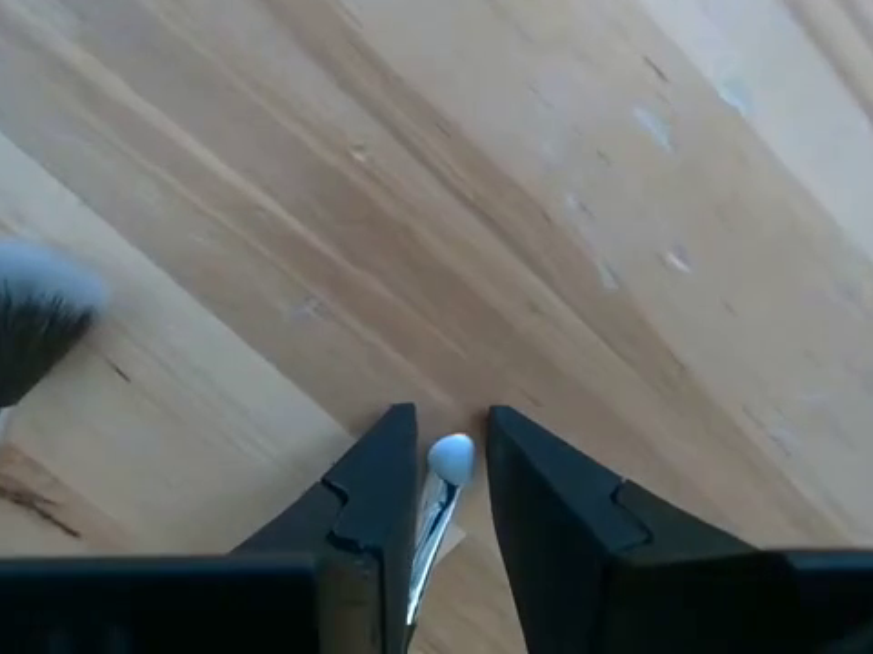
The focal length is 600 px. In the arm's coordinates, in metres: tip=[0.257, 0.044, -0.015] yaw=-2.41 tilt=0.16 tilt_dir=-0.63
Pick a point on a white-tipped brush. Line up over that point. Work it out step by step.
White-tipped brush: at (451, 453)
Spot straight below the gripper: (459, 427)
Gap right in the picture ≈ -0.002 m
Gap up in the picture ≈ -0.005 m
Picture right, in the arm's axes = (cos(yaw), sin(yaw)) = (cos(-2.41), sin(-2.41)) = (-0.744, -0.668)
Picture up, in the arm's axes = (-sin(yaw), cos(yaw)) = (0.668, -0.744)
Move = gap right · picture right + gap up · picture up = -0.002 · (-0.744, -0.668) + (-0.005) · (0.668, -0.744) = (-0.002, 0.005) m
New position = tip + move = (0.257, 0.044) + (-0.002, 0.005) = (0.255, 0.049) m
Length of the move = √((-0.002)² + 0.005²) = 0.005 m
Already lined up (within 0.02 m)? 0.005 < 0.02, so yes
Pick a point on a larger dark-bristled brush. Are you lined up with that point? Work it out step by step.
Larger dark-bristled brush: at (26, 298)
Spot straight below the gripper: (459, 427)
Gap right in the picture ≈ -0.075 m
Gap up in the picture ≈ 0.026 m
Picture right, in the arm's axes = (cos(yaw), sin(yaw)) = (cos(-2.41), sin(-2.41)) = (-0.744, -0.668)
Picture up, in the arm's axes = (-sin(yaw), cos(yaw)) = (0.668, -0.744)
Move = gap right · picture right + gap up · picture up = -0.075 · (-0.744, -0.668) + 0.026 · (0.668, -0.744) = (0.073, 0.031) m
New position = tip + move = (0.257, 0.044) + (0.073, 0.031) = (0.330, 0.075) m
Length of the move = √(0.073² + 0.031²) = 0.079 m
Lined up (within 0.02 m)? 0.079 ≥ 0.02, so no
